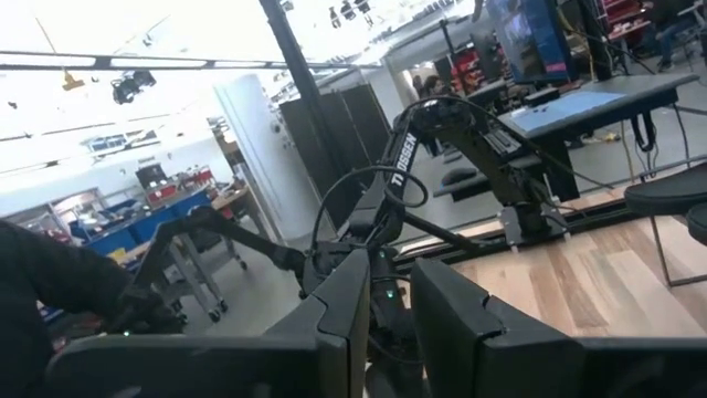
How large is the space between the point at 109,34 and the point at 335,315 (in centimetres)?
455.8

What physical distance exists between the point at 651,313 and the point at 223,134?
4.897 m

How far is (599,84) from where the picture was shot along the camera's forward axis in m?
1.402

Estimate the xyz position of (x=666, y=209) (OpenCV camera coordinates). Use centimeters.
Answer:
(36.0, 1.1, 41.0)

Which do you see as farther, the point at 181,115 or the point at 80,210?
the point at 181,115

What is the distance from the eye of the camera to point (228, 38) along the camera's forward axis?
4165 mm

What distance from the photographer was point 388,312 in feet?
1.587

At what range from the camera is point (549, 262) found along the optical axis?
703 millimetres

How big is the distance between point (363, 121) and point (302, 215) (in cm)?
169.8

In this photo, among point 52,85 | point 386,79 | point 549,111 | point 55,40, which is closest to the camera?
point 549,111

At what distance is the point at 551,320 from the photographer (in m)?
0.560

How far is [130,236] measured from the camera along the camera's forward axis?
296.0cm

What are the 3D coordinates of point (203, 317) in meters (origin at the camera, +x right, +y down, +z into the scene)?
(-1.530, 1.194, 3.613)

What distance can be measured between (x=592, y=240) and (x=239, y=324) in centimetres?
310.0

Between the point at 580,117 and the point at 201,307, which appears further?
the point at 201,307

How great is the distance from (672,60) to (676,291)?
5.909m

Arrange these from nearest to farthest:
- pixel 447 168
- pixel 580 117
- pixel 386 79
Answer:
pixel 580 117 → pixel 447 168 → pixel 386 79

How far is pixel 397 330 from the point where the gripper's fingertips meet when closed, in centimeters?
37.7

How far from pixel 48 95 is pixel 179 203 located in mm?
2207

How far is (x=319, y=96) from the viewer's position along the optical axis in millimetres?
829

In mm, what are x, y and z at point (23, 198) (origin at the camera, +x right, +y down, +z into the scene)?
(-3443, -14, 3690)

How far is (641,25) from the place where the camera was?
4760 millimetres

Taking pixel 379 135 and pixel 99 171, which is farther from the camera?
pixel 379 135

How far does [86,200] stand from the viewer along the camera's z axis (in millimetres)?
4082

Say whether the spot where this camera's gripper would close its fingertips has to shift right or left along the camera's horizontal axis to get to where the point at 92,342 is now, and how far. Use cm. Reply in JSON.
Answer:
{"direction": "left", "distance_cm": 3.7}

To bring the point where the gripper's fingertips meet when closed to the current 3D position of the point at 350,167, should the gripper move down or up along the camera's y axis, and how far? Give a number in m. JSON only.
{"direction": "up", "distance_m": 0.096}

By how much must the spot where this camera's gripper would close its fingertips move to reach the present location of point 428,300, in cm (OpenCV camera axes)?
(0.7, 0.6, -2.3)
